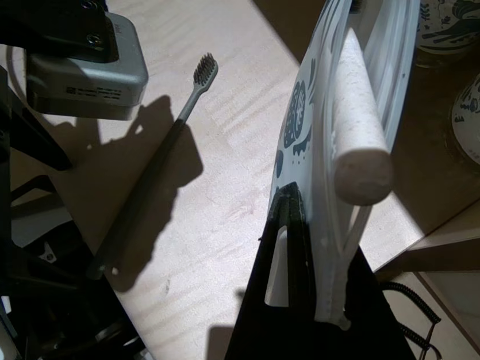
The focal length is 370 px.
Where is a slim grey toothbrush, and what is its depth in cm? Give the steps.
Position in the image: (120, 232)
Opposite edges: (96, 279), (211, 55)
Apparent size = sqrt((211 - 96)**2 + (279 - 55)**2) = 252 px
Actual size ~ 18.0 cm
Depth = focal length * actual size / apparent size = 370 * 18.0 / 252 = 26.4 cm
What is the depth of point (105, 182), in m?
0.271
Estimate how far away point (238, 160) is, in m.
0.273
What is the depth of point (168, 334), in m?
0.254
